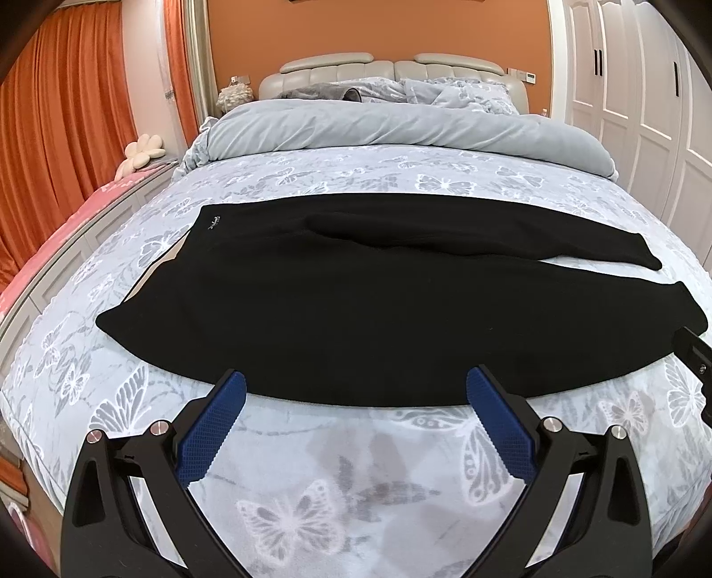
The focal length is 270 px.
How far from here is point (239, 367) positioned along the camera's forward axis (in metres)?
0.22

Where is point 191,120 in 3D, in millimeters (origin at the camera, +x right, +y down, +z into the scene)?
(-1178, -1222, 1440)

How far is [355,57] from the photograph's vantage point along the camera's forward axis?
53.09 inches

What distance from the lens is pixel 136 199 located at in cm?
128.8

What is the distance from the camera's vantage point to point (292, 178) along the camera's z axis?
618 millimetres

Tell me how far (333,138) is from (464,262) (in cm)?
77.2

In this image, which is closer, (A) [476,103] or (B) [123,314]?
(B) [123,314]

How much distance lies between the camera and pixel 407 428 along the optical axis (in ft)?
0.59

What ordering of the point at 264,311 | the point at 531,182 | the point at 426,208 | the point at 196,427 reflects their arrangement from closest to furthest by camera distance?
the point at 196,427 < the point at 264,311 < the point at 426,208 < the point at 531,182

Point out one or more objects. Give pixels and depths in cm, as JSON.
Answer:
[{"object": "rolled grey duvet", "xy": [400, 129], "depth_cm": 79.8}]

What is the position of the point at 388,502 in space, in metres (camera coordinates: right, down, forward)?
(0.023, 0.138, 0.138)

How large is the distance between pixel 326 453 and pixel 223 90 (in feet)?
8.01

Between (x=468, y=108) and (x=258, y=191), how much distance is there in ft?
3.59

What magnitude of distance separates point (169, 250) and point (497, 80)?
2034mm

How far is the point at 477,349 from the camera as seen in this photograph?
8.39 inches

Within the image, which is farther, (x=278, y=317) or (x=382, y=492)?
(x=278, y=317)

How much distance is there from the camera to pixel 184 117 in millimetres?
1403

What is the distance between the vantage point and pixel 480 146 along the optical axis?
0.76m
